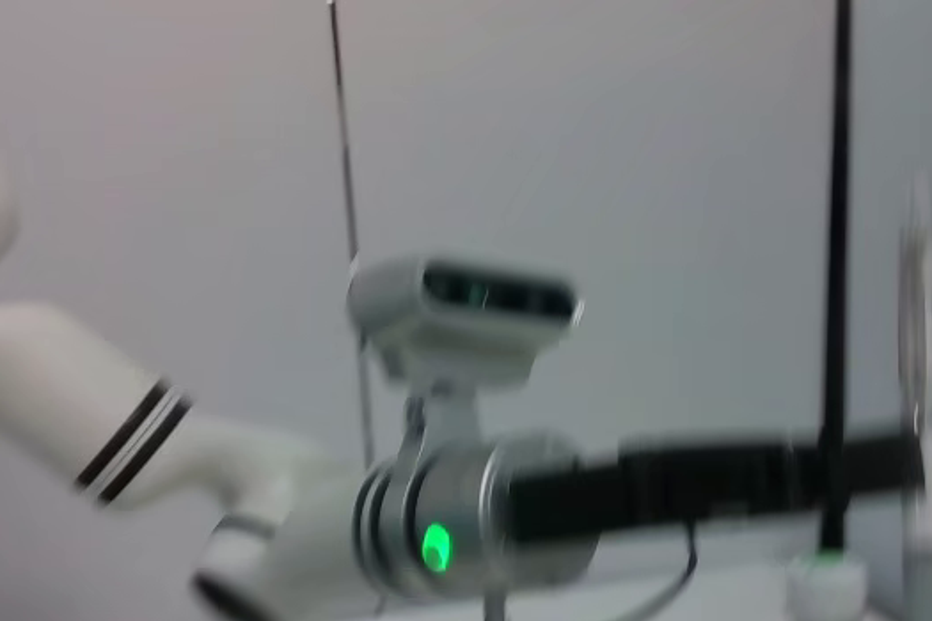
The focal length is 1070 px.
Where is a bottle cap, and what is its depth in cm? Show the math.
Location: (829, 581)
Opposite edges: (787, 591), (867, 591)
Apparent size = 867 − 787 = 80 px
Physical size ≈ 3.1 cm
Distance = focal length × physical size ÷ apparent size = 1070 × 3.1 ÷ 80 = 41.5 cm
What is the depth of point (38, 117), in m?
0.724
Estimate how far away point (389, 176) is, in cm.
80.1
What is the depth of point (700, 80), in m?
0.847
